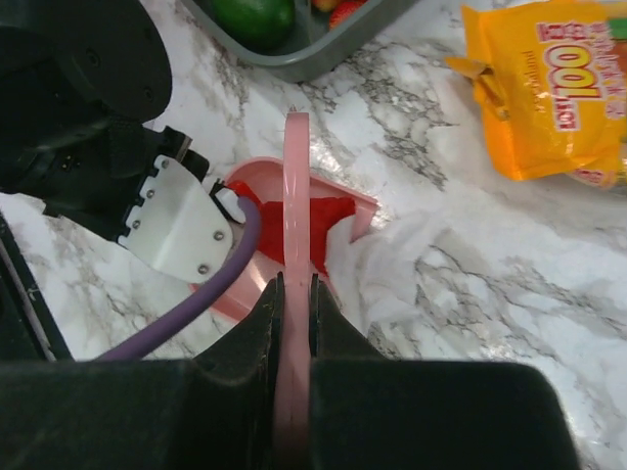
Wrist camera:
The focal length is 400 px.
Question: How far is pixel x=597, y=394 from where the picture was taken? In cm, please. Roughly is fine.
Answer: That's 28 cm.

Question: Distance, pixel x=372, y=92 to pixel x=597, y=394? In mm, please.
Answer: Estimated: 295 mm.

